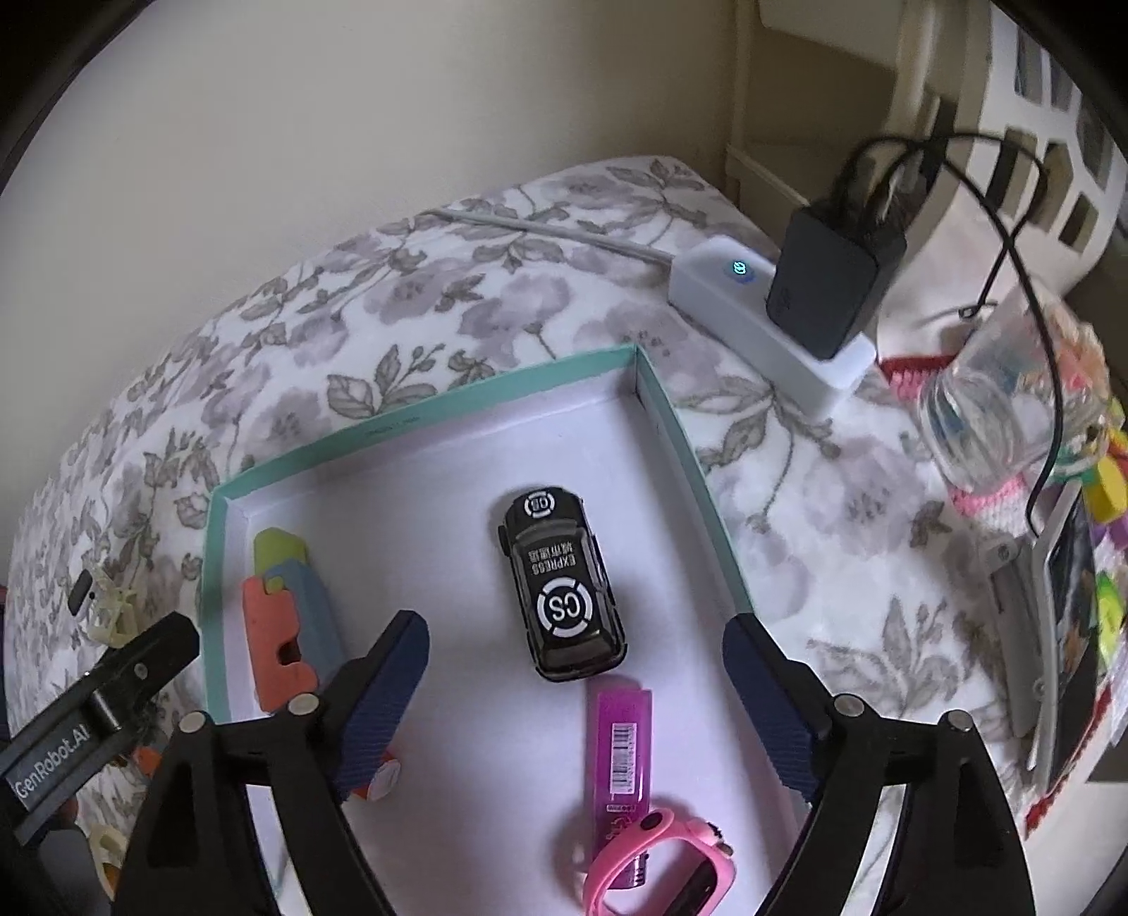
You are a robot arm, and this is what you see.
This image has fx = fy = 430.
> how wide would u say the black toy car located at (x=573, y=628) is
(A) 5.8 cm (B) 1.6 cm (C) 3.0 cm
C
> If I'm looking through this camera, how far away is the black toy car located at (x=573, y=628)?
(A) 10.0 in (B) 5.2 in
B
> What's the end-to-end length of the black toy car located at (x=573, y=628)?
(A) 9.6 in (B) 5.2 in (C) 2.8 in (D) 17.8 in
C
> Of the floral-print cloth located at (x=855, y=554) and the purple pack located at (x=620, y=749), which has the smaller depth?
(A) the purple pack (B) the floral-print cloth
A
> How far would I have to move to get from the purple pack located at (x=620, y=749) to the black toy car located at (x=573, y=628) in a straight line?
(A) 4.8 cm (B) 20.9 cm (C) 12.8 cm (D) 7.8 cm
A
